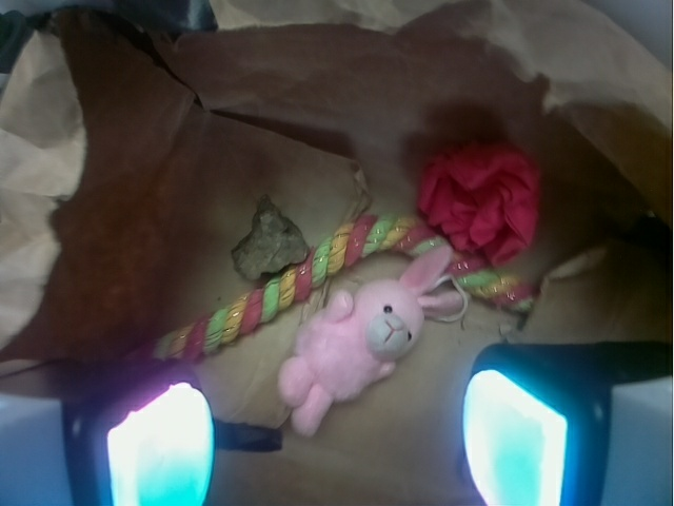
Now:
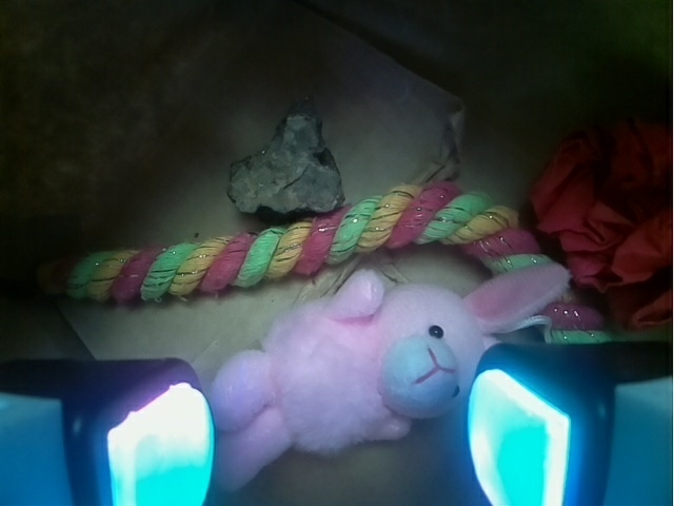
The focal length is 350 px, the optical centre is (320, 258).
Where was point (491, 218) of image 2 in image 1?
[398, 230]
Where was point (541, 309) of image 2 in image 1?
[443, 271]
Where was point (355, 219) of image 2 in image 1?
[320, 259]
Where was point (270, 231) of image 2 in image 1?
[271, 283]
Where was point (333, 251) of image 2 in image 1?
[314, 281]
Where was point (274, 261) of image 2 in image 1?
[281, 300]
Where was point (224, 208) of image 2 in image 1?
[231, 274]
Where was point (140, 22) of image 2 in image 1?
[132, 180]
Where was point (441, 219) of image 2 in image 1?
[370, 242]
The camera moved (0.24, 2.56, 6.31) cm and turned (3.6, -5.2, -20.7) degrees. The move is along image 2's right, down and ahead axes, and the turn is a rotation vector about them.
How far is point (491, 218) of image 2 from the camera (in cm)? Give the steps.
In image 1: (398, 230)
Lens distortion: small
With the camera's turn undone = (398, 230) rotated by (-3.6, 5.2, 20.7) degrees = (432, 287)
Disparity in y = 287 - 218 = 69 px
Pixels from centre = 287 - 258 = 29 px
Depth = (focal length × move down - pixels from centre × move ahead) / disparity = (350 × 2.56 - 29 × 6.31) / 69 = (896 - 182.99) / 69 = 713.01 / 69 = 10.3 cm
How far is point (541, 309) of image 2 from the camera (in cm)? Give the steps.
In image 1: (443, 271)
Lens distortion: too large to triangulate
Depth ≈ 9.8 cm
